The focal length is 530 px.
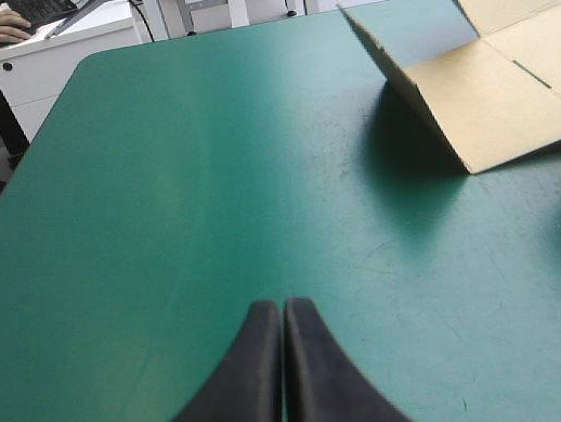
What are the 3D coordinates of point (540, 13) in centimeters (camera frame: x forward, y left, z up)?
(60.9, -29.4, 22.3)

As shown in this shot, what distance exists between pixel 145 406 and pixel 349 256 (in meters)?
0.162

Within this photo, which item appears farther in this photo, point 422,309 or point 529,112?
point 529,112

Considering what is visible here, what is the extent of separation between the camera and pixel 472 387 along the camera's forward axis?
0.948 feet

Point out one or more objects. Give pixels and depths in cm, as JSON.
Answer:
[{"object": "box", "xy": [484, 94], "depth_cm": 50.7}]

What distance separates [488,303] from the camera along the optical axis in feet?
1.076

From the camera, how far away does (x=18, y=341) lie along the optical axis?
1.197 ft

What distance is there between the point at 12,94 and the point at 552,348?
5.368 ft

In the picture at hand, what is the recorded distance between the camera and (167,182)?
48.1 centimetres

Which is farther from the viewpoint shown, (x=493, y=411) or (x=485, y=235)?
(x=485, y=235)

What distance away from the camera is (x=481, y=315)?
12.68 inches

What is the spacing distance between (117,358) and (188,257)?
0.090 meters

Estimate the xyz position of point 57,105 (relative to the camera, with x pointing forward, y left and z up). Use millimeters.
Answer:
(641, 267, 126)

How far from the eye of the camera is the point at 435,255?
363mm

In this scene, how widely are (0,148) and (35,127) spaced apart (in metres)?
0.627

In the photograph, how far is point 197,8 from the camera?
2424mm

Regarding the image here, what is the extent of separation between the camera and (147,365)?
33.3 cm
